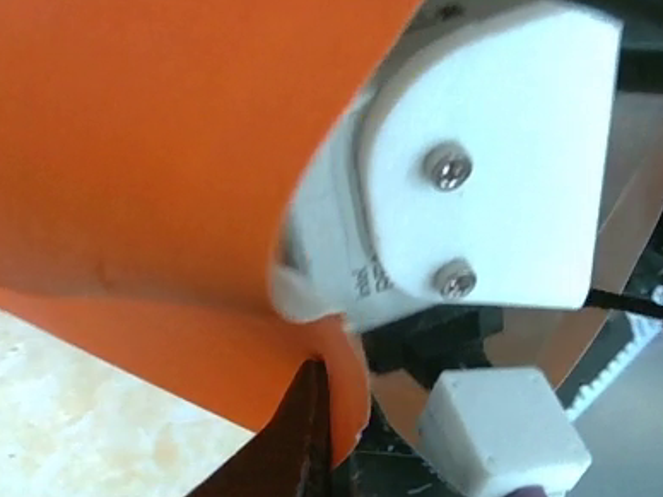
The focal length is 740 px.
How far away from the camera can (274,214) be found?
0.298 feet

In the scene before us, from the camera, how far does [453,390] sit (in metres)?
0.11

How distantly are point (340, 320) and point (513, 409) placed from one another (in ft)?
0.09

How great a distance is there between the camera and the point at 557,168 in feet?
0.31

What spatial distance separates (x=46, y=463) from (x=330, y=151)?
31.4 cm

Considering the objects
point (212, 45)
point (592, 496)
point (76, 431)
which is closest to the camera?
point (212, 45)

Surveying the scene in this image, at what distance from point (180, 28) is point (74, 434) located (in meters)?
0.31

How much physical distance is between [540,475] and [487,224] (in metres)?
0.04

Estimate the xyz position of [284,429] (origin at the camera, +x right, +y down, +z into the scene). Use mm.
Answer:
(-7, 25, 102)

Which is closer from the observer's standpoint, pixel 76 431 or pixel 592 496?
pixel 76 431

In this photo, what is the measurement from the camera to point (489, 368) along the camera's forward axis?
0.11 metres

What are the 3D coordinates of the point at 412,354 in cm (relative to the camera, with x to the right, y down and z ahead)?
(1.2, 1.6, 11.0)

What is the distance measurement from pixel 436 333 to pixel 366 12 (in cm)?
5.0

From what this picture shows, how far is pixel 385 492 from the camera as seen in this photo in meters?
0.08

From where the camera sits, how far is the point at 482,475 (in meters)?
0.10

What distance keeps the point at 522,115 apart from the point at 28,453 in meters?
0.32

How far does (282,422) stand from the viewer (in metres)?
0.10

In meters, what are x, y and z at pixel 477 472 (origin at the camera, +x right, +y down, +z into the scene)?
(0.020, 0.031, 0.100)

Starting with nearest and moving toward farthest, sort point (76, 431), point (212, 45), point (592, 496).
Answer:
point (212, 45) → point (76, 431) → point (592, 496)

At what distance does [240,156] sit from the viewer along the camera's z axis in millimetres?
87

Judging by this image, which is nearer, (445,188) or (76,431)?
(445,188)

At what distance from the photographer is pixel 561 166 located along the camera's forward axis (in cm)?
9.4
